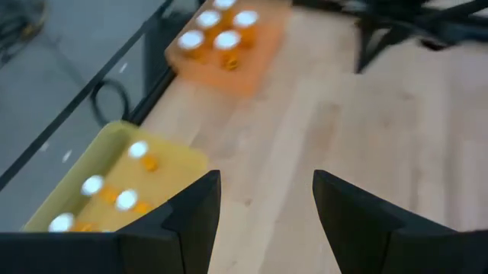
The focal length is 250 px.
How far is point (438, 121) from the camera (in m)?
0.452
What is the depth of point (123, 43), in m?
1.851
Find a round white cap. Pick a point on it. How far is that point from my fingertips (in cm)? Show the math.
Where the fingertips would meet: pixel (268, 182), depth ≈ 11.0 cm
Round white cap: pixel (62, 224), depth ≈ 32.2 cm
Ahead = object depth - fingertip depth = 32.2 - 11.0 = 21.2 cm
Right of the fingertips ≈ -25.3 cm
Down from the fingertips ≈ 9.3 cm
Distance = sqrt(ahead^2 + right^2 + down^2) = sqrt(21.2^2 + (-25.3)^2 + 9.3^2) = 34.3 cm
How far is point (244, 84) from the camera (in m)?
0.468
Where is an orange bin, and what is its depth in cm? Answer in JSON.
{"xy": [238, 81], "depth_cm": 46.3}
